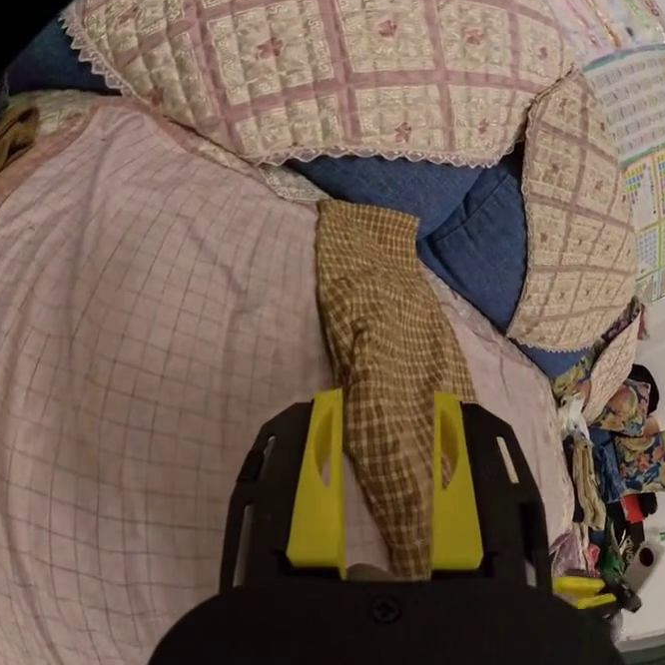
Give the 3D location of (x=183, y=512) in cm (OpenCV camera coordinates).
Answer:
(-14.1, 14.7, 19.9)

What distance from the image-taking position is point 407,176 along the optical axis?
0.552m

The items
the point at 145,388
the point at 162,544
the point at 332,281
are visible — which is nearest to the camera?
the point at 162,544

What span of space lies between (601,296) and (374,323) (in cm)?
122.4

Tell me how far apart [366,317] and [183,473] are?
12.11 inches

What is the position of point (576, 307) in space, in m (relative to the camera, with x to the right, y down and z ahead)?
(0.981, -0.160, 0.876)

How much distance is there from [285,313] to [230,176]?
26.9cm

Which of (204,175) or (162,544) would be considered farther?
(204,175)

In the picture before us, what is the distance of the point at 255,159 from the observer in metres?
0.478

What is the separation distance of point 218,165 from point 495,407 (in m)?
0.847

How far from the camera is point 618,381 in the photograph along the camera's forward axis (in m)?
1.552

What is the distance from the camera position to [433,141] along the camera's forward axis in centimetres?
50.1

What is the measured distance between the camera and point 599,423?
5.753 feet

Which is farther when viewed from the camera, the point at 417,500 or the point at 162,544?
the point at 417,500

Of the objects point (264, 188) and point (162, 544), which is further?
point (264, 188)

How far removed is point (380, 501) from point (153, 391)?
0.287 m

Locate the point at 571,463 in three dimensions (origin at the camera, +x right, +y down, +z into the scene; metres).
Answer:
(1.291, 0.666, 1.032)

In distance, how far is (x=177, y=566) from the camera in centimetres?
16.9

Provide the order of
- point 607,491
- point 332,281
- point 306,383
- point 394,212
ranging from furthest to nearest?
point 607,491 > point 394,212 > point 332,281 > point 306,383

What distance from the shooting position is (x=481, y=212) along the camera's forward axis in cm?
68.7

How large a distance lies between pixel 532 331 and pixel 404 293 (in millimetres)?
721

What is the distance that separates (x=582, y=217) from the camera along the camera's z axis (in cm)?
64.8

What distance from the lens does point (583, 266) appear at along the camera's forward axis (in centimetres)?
76.0
